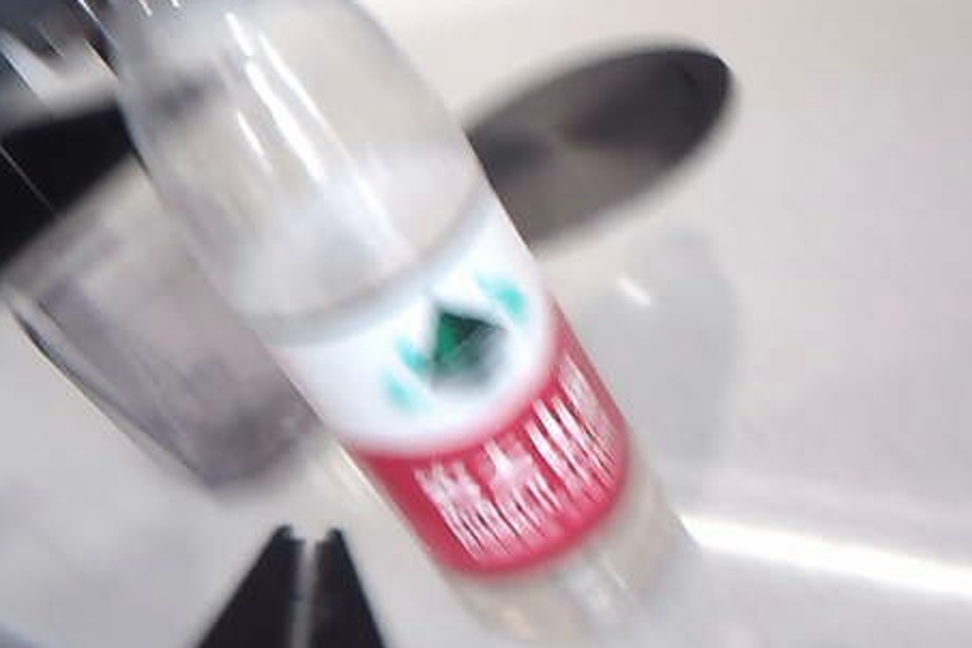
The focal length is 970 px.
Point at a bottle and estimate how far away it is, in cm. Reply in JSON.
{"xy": [329, 194], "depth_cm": 19.5}
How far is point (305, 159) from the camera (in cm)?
19.3
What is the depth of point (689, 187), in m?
0.396
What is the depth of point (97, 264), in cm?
37.4
